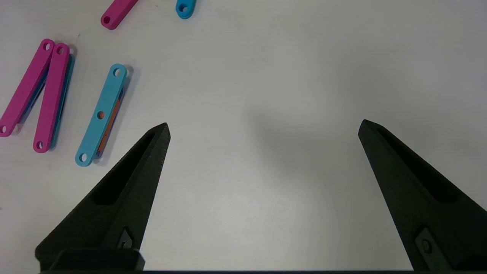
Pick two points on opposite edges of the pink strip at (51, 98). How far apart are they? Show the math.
True size ≈ 12.8 cm
Opposite edges: (40, 152), (63, 43)
Size in pixels = √((63 − 40)² + (152 − 43)²) = 111 px
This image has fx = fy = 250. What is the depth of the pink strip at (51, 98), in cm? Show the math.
Depth = focal length × true size ÷ size in pixels = 250 × 12.8 ÷ 111 = 28.8 cm
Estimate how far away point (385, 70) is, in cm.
23.0
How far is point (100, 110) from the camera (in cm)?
26.9
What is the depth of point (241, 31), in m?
0.259
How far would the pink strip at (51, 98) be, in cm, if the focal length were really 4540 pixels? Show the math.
Depth = focal length × true size ÷ size in pixels = 4540 × 12.8 ÷ 111 = 523.5 cm
